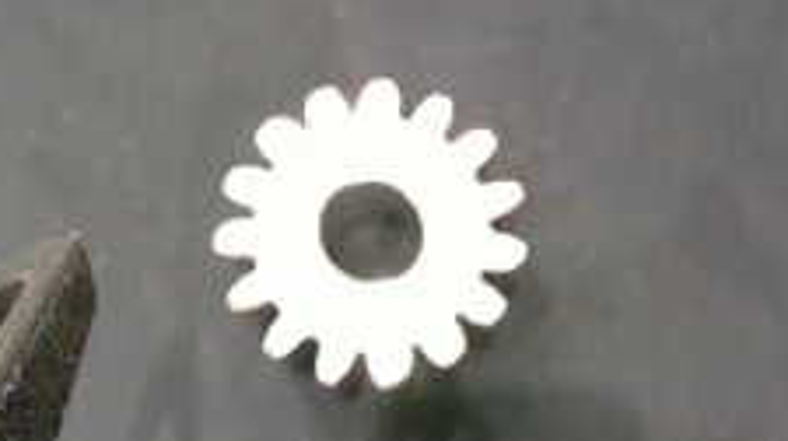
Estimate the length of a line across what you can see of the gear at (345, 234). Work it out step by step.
Real size ~ 4.0 cm
Edge pixels: (215, 234), (509, 234)
Apparent size = 509 - 215 = 294 px
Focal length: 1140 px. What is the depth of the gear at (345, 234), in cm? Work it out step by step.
Depth = focal length * real size / apparent size = 1140 * 4.0 / 294 = 15.5 cm
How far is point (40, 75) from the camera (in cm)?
18.1
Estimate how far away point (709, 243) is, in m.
0.18
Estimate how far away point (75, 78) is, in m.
0.18
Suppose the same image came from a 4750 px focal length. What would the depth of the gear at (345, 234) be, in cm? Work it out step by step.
Depth = focal length * real size / apparent size = 4750 * 4.0 / 294 = 64.6 cm
